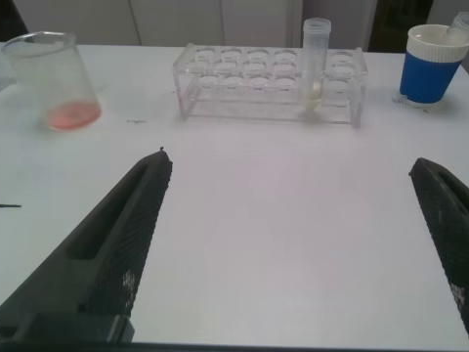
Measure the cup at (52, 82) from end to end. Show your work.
Real size ≈ 12.4 cm
Edge pixels: (35, 34), (69, 129)
Size in the image = √((69 − 35)² + (129 − 34)²) = 101 px
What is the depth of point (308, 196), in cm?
32.9
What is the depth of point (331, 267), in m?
0.271
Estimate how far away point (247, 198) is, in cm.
32.9
